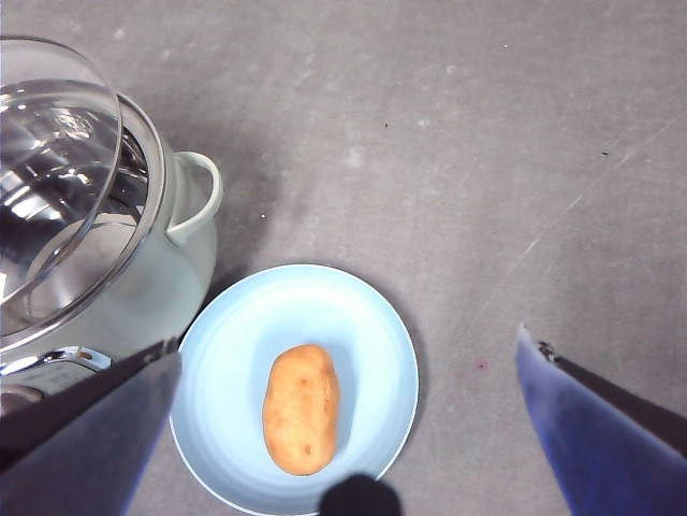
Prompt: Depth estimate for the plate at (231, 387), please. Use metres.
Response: About 0.410m.

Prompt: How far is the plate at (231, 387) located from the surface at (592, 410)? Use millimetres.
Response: About 357mm.

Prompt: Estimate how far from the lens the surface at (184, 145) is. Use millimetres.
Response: About 534mm.

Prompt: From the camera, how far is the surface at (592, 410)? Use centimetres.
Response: About 9.5cm.

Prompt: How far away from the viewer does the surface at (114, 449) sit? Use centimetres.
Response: About 8.8cm.

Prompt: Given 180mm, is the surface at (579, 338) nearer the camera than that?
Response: Nope.

